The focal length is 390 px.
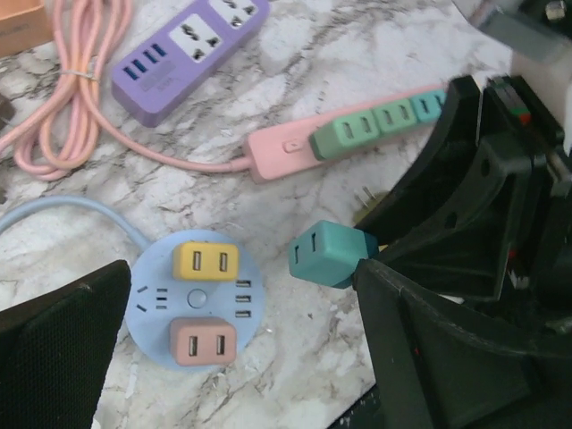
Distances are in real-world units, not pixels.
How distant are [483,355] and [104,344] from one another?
0.106 meters

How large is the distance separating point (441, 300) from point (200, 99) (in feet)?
0.980

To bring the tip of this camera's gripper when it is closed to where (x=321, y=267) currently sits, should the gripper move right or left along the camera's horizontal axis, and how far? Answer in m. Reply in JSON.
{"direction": "right", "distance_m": 0.038}

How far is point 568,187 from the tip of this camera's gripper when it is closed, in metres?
0.131

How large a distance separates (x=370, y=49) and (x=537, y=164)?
31.6cm

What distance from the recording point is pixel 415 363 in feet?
0.317

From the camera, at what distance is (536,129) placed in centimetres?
17.2

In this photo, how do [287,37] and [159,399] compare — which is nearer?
[159,399]

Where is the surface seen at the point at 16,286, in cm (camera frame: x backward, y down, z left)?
(-27.1, 5.3, 19.9)

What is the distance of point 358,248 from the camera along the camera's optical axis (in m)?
0.240

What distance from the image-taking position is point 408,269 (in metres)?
0.223

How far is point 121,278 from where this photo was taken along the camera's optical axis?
135 mm

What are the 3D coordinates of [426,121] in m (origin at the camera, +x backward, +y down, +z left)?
(-0.349, -0.082, -0.123)

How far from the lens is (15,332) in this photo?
7.6 centimetres

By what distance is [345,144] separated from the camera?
1.016ft

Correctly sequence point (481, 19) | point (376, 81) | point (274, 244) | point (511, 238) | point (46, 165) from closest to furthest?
point (481, 19)
point (511, 238)
point (46, 165)
point (274, 244)
point (376, 81)

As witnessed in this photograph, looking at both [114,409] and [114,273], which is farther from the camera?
[114,409]

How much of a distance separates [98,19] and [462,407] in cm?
34.6

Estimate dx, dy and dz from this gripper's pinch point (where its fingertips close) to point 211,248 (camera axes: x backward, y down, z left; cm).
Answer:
(-10.9, 0.3, 3.4)

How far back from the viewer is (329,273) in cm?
24.1

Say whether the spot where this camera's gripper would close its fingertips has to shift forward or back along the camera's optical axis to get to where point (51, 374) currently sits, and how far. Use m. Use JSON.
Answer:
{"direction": "back", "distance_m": 0.060}

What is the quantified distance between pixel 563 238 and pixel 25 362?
0.690 feet

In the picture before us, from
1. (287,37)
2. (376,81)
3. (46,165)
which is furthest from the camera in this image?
(376,81)

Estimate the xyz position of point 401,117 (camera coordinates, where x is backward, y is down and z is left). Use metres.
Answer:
(-0.334, -0.082, -0.097)

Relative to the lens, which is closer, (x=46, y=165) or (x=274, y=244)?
(x=46, y=165)

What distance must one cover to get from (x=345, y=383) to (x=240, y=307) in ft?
0.446

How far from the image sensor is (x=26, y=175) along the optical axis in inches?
11.20
